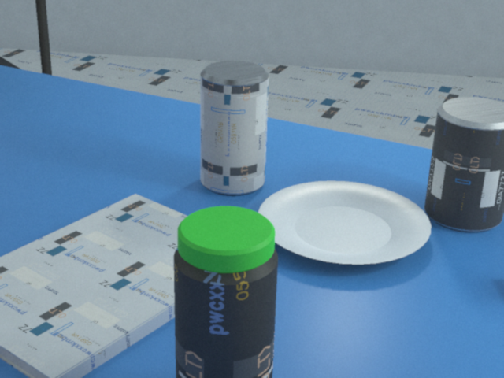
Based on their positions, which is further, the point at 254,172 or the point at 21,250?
the point at 254,172

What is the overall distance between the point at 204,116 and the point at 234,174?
63 mm

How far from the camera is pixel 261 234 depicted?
480 millimetres

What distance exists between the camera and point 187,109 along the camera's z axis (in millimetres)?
1037

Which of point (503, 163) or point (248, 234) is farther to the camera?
point (503, 163)

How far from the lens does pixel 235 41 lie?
336.3cm

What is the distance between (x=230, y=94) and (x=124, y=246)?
17.7 centimetres

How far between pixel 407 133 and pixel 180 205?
6.753ft

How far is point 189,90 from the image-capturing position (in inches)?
121.59

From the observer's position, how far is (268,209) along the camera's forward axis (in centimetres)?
77.8

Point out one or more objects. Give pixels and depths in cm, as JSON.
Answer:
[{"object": "jar", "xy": [225, 294], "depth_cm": 47.0}, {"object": "can", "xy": [233, 127], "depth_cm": 79.1}]

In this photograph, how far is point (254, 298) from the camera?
1.568 ft

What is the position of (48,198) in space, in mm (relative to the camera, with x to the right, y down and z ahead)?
(-199, 10, 813)

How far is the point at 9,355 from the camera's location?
1.925 ft

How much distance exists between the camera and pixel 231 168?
0.811 metres

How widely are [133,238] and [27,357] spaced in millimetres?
175

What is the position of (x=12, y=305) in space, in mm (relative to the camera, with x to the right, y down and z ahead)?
(-182, 89, 629)

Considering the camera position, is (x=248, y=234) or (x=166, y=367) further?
(x=166, y=367)
